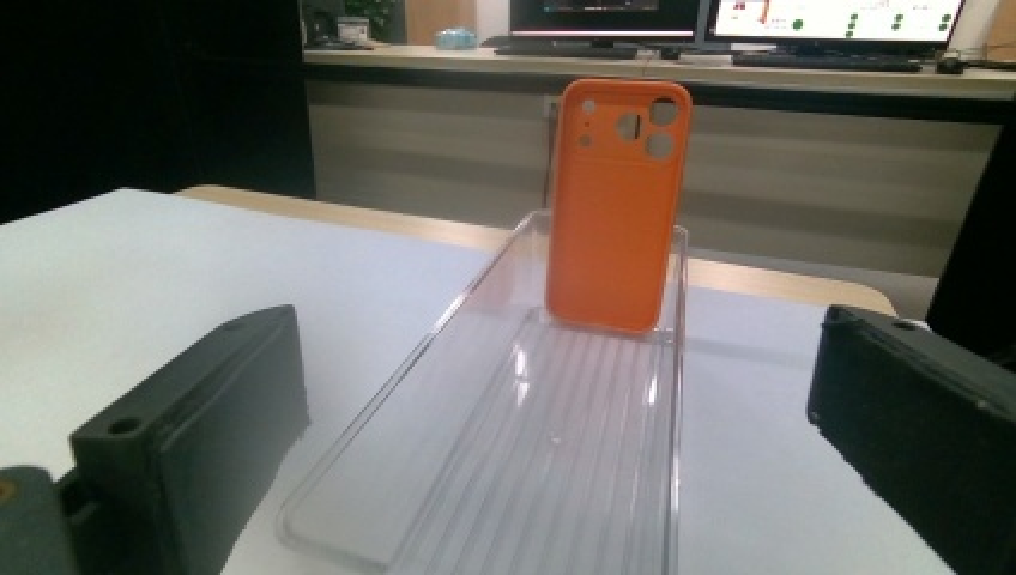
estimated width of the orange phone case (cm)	7
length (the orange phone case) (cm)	15
